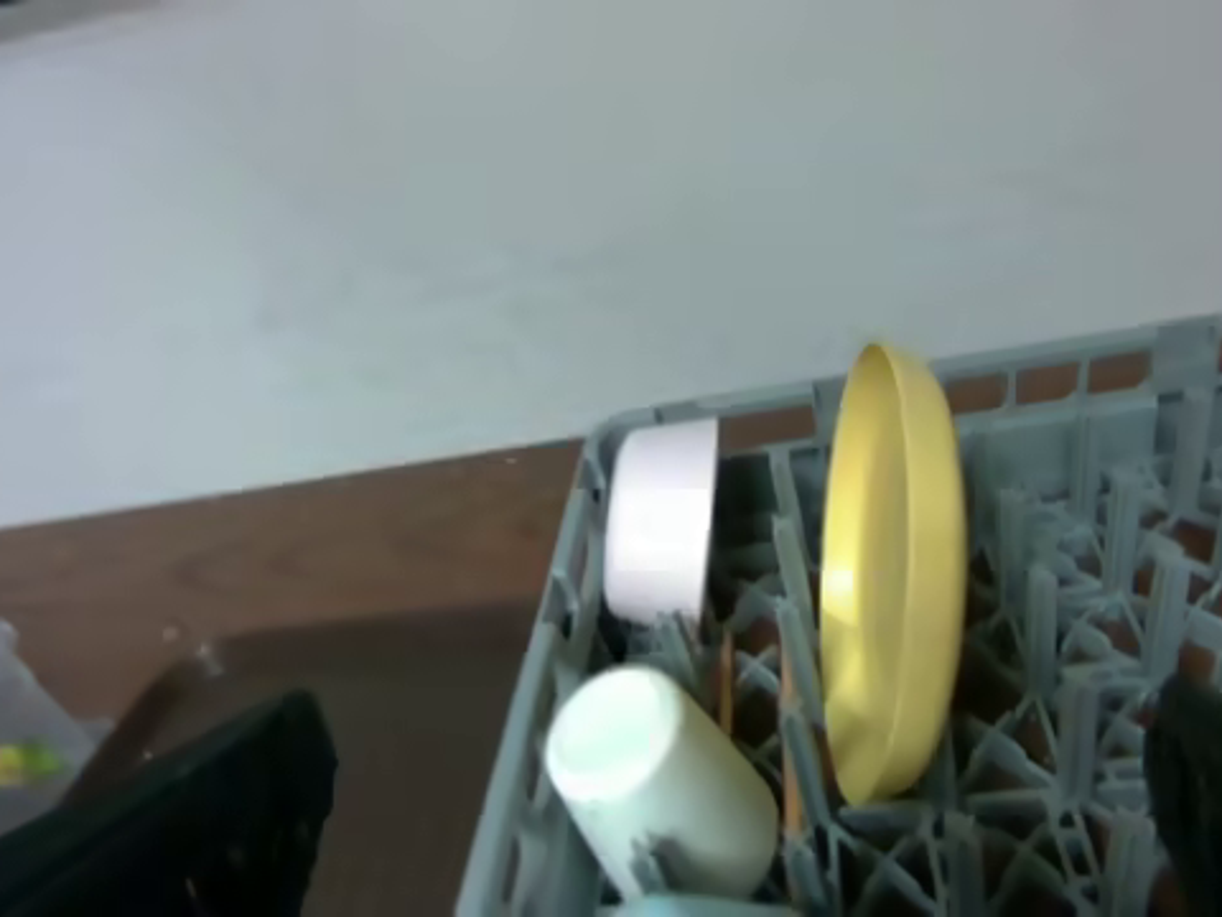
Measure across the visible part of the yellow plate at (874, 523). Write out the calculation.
Actual size ~ 15.3 cm
Opposite edges: (882, 797), (903, 354)
Size in the image = sqrt((903 - 882)**2 + (797 - 354)**2) = 443 px
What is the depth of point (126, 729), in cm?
48.9
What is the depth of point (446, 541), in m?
0.594
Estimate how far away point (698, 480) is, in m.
0.385
